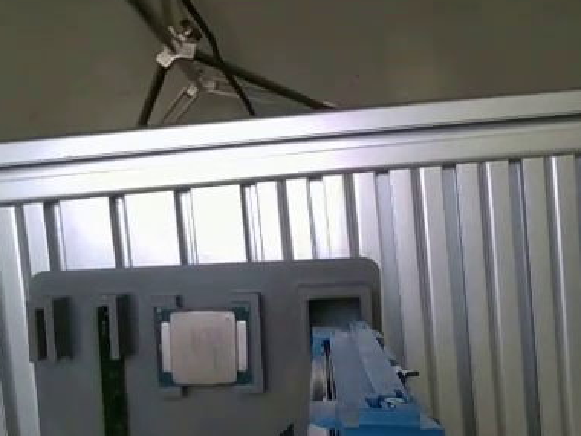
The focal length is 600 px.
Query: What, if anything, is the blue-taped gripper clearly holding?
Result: The gripper isn't clearly holding anything.
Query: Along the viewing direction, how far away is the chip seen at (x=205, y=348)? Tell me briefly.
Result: About 337 mm.
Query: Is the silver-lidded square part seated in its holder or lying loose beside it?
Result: Seated in its holder
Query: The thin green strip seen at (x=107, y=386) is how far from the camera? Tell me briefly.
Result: It's about 330 mm away.
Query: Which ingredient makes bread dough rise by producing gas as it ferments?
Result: Yeast
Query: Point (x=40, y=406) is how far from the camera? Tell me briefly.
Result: 353 mm from the camera.
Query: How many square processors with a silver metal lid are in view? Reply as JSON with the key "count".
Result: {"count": 1}
